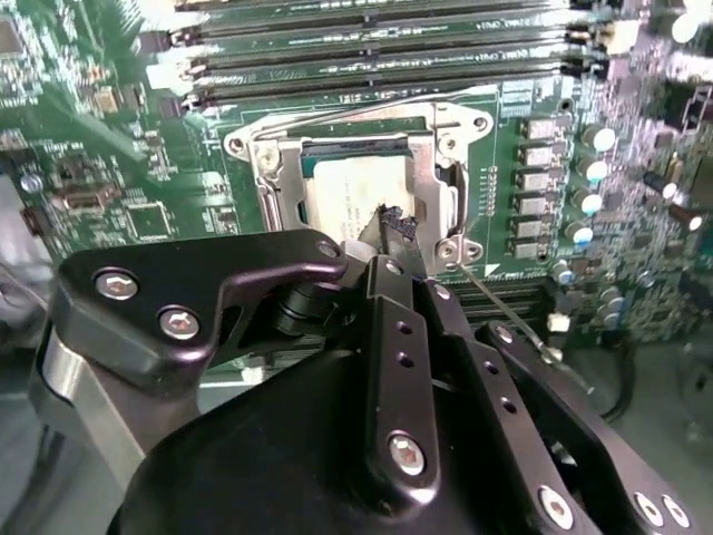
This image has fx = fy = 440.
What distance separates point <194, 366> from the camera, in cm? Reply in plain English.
The estimated depth of point <194, 366> from the camera is 6.9 centimetres.
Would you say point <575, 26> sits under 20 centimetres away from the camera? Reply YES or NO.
YES
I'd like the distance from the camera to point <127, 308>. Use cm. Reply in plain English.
Seen from the camera, point <127, 308> lies at a depth of 6.9 centimetres.
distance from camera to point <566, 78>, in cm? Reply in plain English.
The camera is separated from point <566, 78> by 15.9 centimetres.
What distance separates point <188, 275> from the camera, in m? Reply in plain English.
Seen from the camera, point <188, 275> lies at a depth of 0.082 metres.
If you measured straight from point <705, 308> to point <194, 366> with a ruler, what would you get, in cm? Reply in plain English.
The estimated distance from point <194, 366> to point <705, 308> is 21.7 centimetres.
